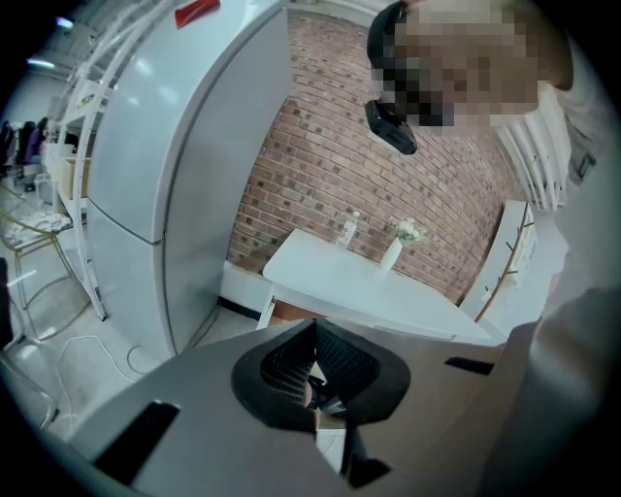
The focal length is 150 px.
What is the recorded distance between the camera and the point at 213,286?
76.7 cm

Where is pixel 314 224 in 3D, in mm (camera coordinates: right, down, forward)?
(13, -126, 843)

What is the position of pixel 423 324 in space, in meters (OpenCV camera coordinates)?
(0.338, 0.240, 0.353)

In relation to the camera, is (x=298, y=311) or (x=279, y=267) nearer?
(x=279, y=267)

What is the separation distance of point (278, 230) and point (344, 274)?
0.507 meters

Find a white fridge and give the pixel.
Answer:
(174, 165)

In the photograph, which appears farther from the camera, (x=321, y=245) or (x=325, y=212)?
(x=325, y=212)

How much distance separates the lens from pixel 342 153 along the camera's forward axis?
733 millimetres

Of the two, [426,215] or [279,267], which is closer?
[279,267]

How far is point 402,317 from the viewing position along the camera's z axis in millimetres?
348

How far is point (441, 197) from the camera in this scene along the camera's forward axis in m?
0.811

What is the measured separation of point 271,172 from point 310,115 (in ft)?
1.317

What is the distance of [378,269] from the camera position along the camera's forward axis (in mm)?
767

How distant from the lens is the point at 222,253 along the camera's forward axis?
2.497 feet

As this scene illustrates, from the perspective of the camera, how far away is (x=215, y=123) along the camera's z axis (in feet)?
0.941

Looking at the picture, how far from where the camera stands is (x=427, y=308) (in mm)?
508

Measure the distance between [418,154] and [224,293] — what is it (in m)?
1.598

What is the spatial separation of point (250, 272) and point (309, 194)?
606 mm

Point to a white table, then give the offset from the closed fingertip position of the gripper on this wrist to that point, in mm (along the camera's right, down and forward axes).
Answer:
[359,285], offset (141, 72, 335)
